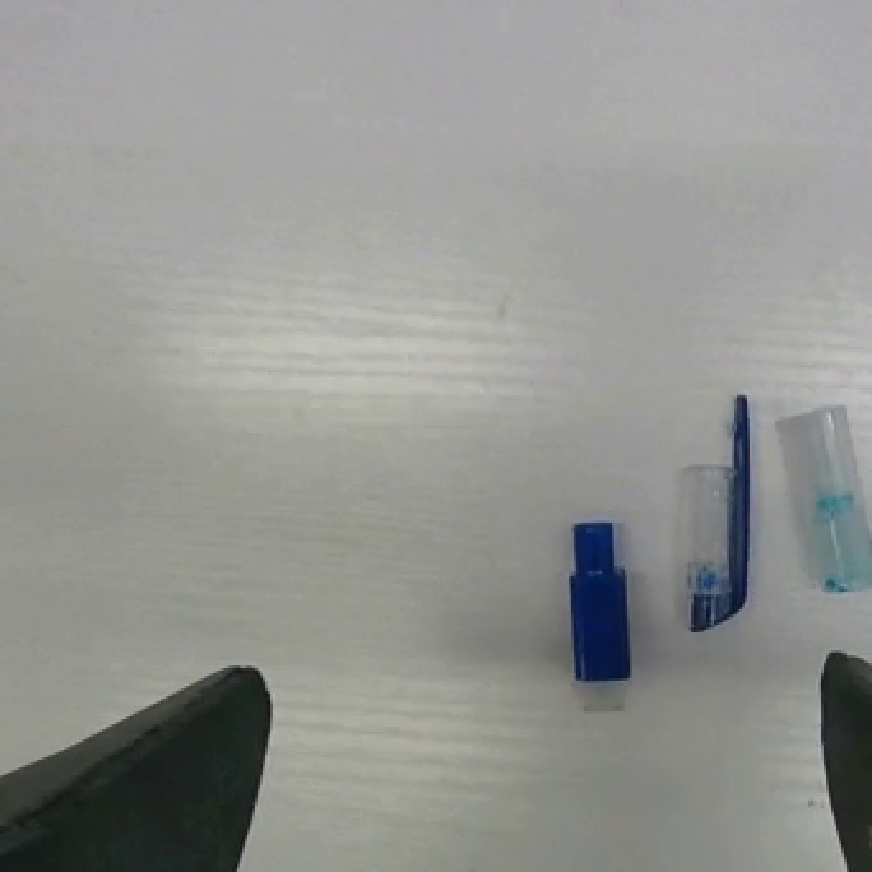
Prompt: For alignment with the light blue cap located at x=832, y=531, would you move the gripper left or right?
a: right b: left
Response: a

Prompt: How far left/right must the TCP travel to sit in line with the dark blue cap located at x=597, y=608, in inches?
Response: right 0.4 inches

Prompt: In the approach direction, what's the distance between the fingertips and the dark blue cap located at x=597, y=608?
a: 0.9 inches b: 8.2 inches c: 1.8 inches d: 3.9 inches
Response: c

